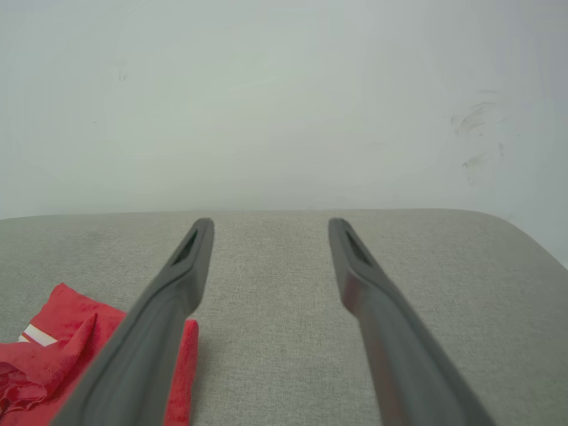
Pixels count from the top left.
point (143, 88) depth value = 62 centimeters.
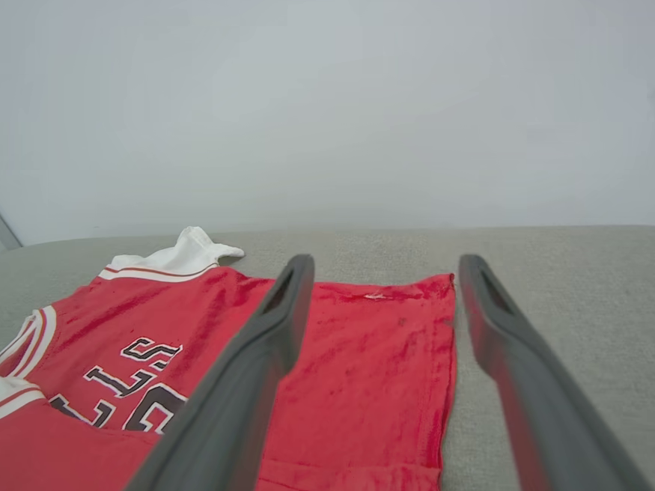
point (422, 424) depth value = 22 centimeters.
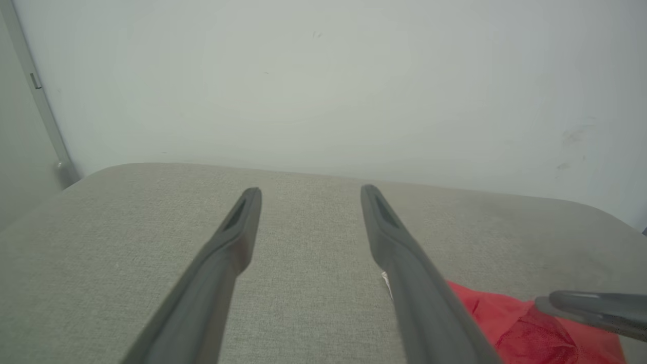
point (346, 257) depth value = 31 centimeters.
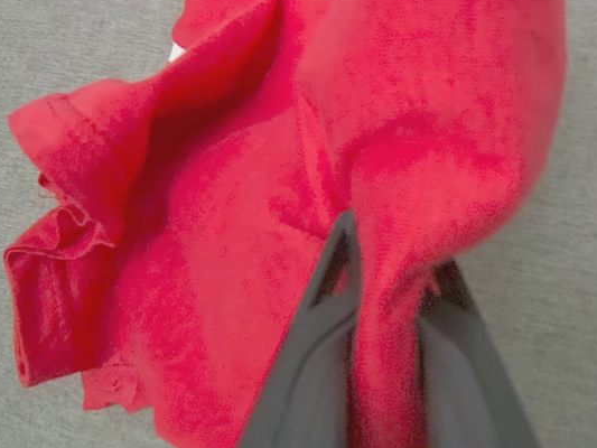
point (553, 235) depth value = 19 centimeters.
